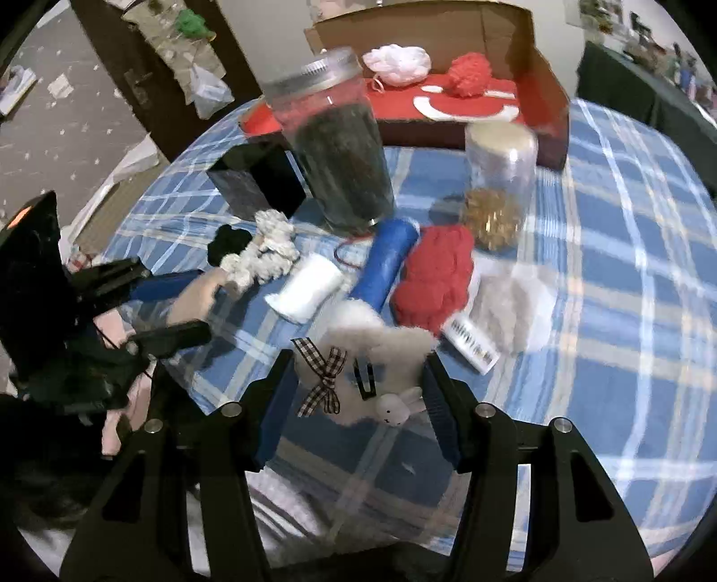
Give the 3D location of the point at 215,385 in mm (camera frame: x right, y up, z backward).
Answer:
(-99, -70, -168)

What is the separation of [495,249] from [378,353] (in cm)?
11.0

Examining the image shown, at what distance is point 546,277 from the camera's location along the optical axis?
0.13 metres

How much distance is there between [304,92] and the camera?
0.351ft

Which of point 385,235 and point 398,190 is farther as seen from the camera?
point 398,190

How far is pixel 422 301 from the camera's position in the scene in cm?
13.1

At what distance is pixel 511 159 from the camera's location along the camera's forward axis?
0.343 ft

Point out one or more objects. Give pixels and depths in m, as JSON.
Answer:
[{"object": "white fluffy toy", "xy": [377, 354], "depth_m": 0.106}, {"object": "tall jar", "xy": [341, 148], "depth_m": 0.138}, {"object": "small jar", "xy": [500, 179], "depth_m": 0.118}, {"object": "red box", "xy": [475, 103], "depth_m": 0.262}]

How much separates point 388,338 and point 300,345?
3.7 centimetres

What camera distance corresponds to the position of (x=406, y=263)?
0.513 feet

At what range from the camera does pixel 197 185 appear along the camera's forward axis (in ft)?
1.13

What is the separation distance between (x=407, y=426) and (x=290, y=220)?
0.611 ft

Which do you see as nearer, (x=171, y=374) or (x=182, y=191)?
(x=171, y=374)

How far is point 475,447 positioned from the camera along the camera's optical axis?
0.06 m

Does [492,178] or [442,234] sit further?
[442,234]

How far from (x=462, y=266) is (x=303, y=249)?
118 millimetres

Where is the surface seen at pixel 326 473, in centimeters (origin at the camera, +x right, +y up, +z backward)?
(-1.6, -10.0, -12.1)

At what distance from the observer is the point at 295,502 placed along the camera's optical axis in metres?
0.12
